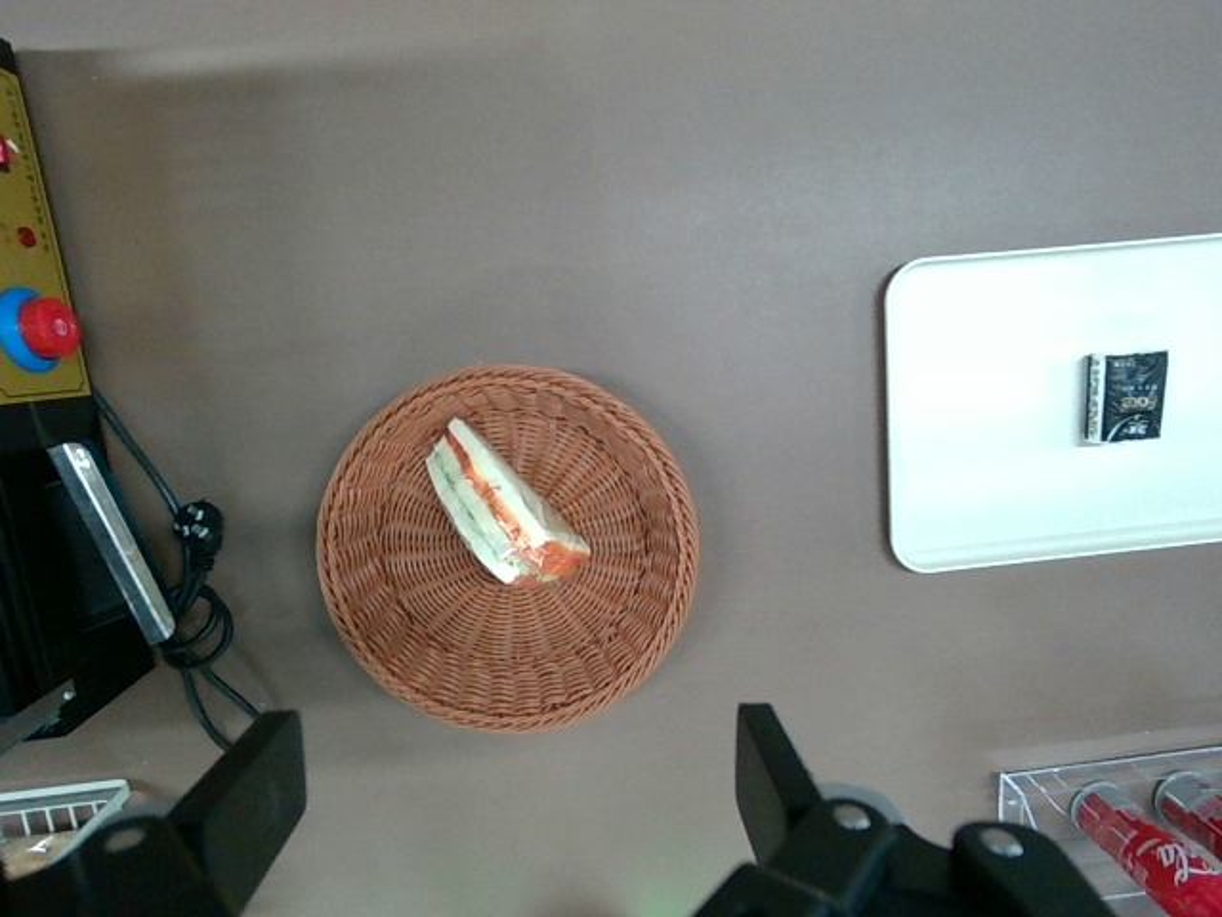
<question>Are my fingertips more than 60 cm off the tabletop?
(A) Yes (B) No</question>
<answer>(B)</answer>
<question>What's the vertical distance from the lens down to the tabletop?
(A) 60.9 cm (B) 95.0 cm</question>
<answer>(A)</answer>
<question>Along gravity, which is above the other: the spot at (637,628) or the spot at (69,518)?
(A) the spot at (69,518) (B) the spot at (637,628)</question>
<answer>(A)</answer>
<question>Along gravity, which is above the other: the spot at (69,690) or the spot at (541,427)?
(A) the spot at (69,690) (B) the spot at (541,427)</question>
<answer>(A)</answer>
